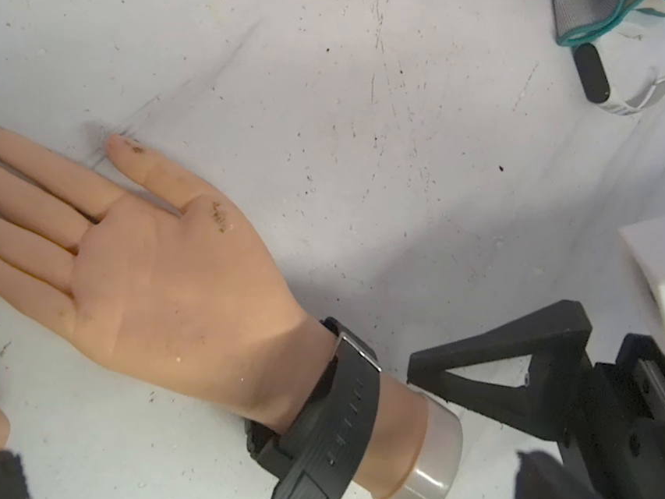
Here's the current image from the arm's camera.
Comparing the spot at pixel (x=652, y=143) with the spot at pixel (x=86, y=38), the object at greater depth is the spot at pixel (x=652, y=143).
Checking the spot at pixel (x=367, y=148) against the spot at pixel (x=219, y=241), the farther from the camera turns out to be the spot at pixel (x=367, y=148).
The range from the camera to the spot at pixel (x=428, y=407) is 10 inches.
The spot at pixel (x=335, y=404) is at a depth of 9 inches.
